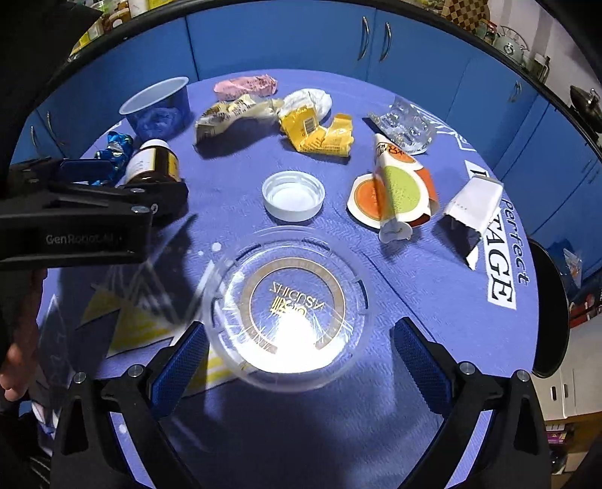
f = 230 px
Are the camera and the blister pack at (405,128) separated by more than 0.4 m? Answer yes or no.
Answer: No.
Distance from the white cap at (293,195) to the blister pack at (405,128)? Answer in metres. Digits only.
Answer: 0.163
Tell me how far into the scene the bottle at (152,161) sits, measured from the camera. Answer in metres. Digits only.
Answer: 0.118
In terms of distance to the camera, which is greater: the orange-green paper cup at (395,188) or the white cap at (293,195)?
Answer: white cap
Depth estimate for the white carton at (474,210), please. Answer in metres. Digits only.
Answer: 0.123
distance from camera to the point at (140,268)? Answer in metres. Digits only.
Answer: 0.129
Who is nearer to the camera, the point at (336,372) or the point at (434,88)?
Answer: point at (336,372)
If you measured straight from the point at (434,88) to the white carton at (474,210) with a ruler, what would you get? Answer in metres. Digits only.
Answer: 0.630
